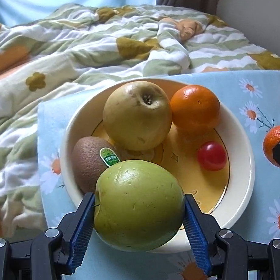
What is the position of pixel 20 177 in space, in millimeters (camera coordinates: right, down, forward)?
(-262, 79, 347)

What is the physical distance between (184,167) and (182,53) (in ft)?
1.507

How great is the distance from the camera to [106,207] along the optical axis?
85 mm

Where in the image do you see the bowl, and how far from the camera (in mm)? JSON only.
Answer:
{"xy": [242, 151], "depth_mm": 188}

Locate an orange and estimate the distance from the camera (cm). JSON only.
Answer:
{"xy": [194, 108], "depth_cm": 18.5}

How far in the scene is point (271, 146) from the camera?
119 mm

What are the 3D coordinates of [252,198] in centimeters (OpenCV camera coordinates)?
(13.3, 6.7, 18.6)

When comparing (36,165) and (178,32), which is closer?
(36,165)

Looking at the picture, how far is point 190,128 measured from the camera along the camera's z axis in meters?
0.195

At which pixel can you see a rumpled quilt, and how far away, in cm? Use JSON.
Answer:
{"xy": [18, 90], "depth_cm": 47.5}

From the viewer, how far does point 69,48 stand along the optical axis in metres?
0.619

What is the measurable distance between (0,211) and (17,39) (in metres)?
0.582

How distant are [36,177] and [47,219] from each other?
0.770 feet

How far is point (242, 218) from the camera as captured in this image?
17.3cm

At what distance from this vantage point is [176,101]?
7.68 inches

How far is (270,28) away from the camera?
2.496ft

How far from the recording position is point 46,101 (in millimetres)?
250

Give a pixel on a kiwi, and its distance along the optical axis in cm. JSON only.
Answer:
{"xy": [88, 161], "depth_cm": 15.2}

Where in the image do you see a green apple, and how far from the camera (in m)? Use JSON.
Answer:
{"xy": [139, 204], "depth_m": 0.083}

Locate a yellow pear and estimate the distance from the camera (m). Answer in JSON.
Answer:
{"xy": [137, 114], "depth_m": 0.163}

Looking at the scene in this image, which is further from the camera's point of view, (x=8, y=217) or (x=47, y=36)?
(x=47, y=36)

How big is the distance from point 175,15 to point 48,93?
2.816ft

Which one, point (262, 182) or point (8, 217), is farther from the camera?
point (8, 217)
